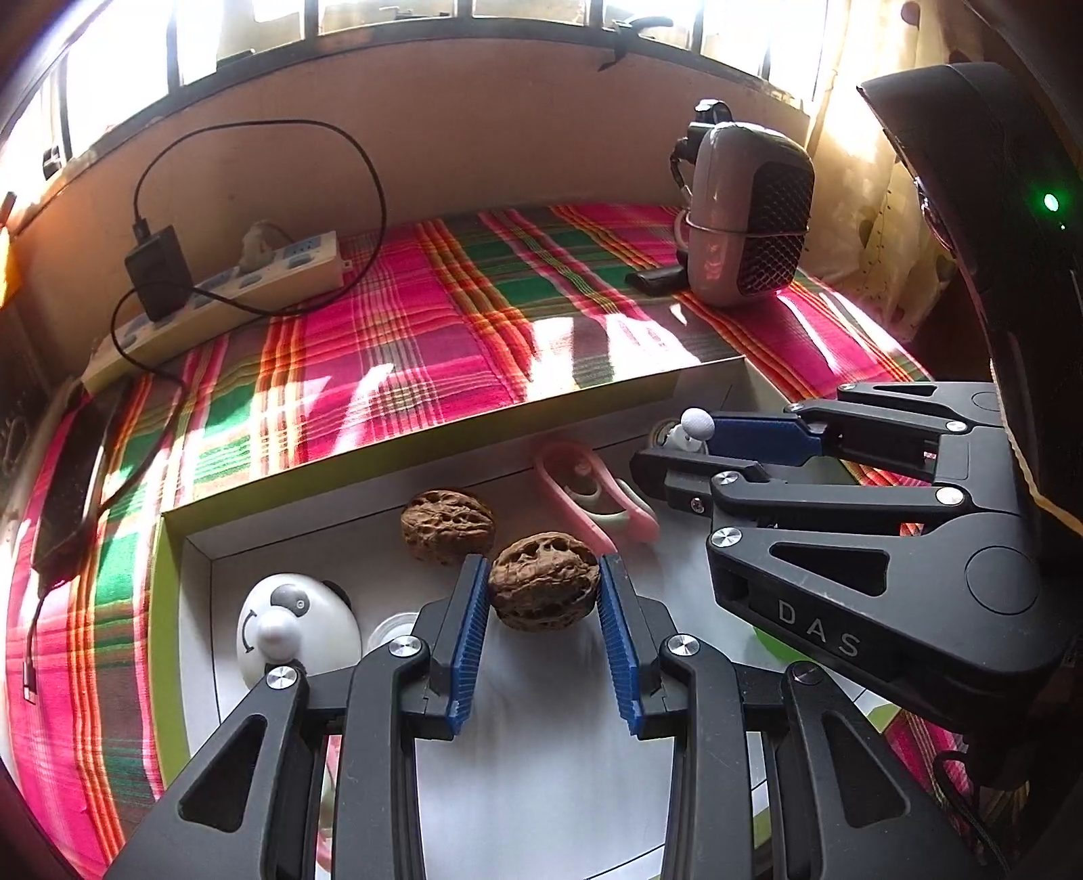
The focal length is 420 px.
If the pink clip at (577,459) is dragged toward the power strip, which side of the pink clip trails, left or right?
Right

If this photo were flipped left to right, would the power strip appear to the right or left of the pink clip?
Right

